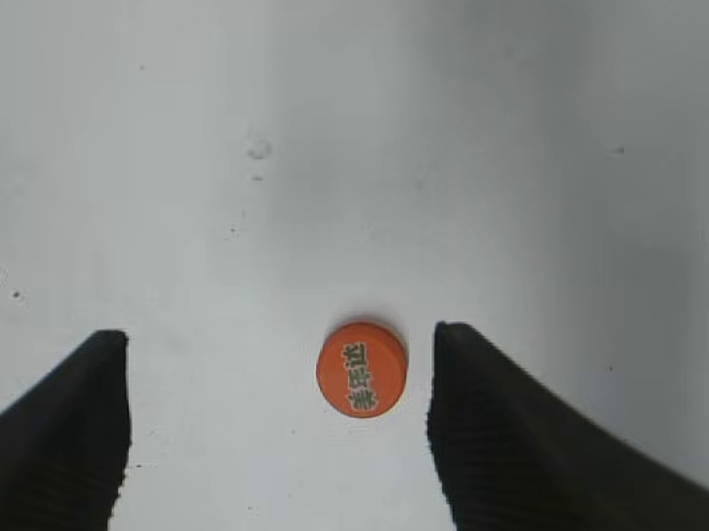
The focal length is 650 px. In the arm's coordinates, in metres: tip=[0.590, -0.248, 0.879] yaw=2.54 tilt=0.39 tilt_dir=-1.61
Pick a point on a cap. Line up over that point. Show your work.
Cap: pixel (361, 368)
Spot straight below the gripper: (337, 289)
Error right in the picture ≈ 0.009 m
Error up in the picture ≈ -0.023 m
Picture right, in the arm's axes = (cos(yaw), sin(yaw)) = (cos(2.54), sin(2.54)) = (-0.824, 0.566)
Picture up, in the arm's axes = (-sin(yaw), cos(yaw)) = (-0.566, -0.824)
Move = error right × picture right + error up × picture up = 0.009 × (-0.824, 0.566) + (-0.023) × (-0.566, -0.824) = (0.006, 0.024) m
New position = tip + move = (0.590, -0.248) + (0.006, 0.024) = (0.596, -0.224) m
Distance to move = √(0.006² + 0.024²) = 0.025 m
Lined up before the move (within 0.02 m)? 0.025 ≥ 0.02, so no
